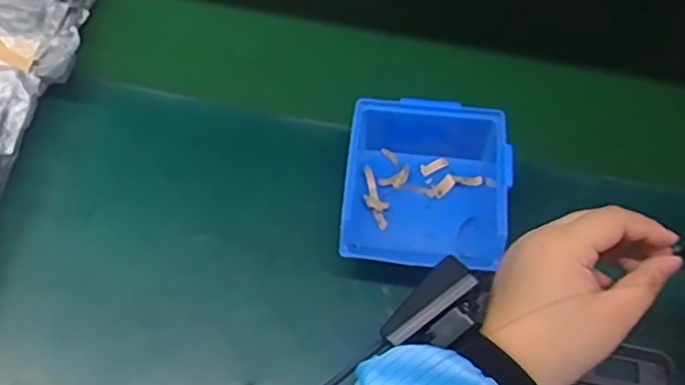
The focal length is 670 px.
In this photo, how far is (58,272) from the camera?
553mm

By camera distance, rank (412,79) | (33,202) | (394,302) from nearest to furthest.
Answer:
(394,302) → (33,202) → (412,79)

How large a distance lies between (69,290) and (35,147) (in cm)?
15.0

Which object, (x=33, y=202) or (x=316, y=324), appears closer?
(x=316, y=324)

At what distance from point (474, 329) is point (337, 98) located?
1.065ft

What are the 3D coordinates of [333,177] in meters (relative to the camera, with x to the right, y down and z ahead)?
(-0.008, -0.013, 0.579)

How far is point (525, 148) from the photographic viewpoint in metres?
0.697

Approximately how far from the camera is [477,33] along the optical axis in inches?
34.33

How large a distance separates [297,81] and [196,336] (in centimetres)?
27.5

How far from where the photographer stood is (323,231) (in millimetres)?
561

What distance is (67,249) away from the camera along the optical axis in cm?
56.5

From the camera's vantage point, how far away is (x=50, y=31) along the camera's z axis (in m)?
0.620

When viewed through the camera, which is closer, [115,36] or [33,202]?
[33,202]

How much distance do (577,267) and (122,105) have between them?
0.449 metres

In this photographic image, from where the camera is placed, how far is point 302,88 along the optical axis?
2.187 ft

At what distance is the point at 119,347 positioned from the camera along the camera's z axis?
1.691 feet

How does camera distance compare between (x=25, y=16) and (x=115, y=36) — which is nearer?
(x=25, y=16)

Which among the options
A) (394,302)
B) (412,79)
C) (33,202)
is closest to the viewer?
(394,302)

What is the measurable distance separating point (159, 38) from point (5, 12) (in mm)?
144

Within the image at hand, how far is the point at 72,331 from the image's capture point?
522mm

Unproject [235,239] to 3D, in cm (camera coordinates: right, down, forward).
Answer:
(-9.1, 4.0, 56.8)

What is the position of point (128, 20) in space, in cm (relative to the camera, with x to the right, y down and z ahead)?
(-22.6, -18.2, 70.7)

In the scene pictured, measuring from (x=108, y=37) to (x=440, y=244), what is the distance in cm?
42.1
